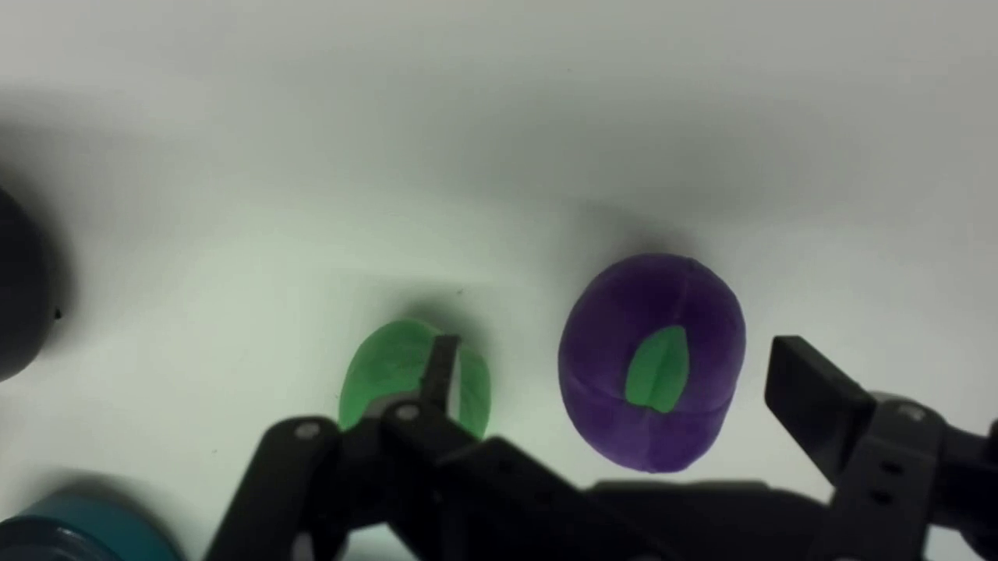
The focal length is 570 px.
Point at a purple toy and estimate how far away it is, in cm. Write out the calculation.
Pixel: (652, 337)
Edges: (620, 464), (678, 256)
Size in the image = √((678 - 620)² + (464 - 256)²) = 216 px
True size ≈ 7.4 cm
Distance = focal length · true size / size in the image = 570 · 7.4 / 216 = 19.5 cm
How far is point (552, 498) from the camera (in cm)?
8.5
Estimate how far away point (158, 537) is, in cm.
30.6
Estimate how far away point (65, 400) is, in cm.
30.0
